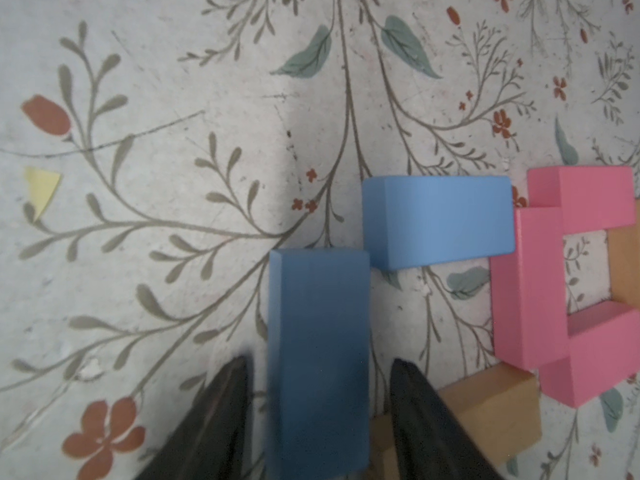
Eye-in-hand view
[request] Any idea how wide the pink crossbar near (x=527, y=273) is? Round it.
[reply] 3 cm, roughly.
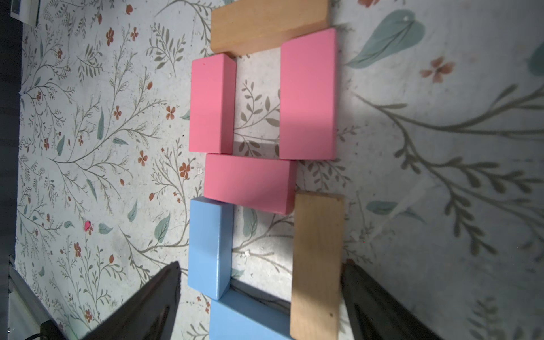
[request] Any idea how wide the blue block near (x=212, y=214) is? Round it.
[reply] 3 cm, roughly.
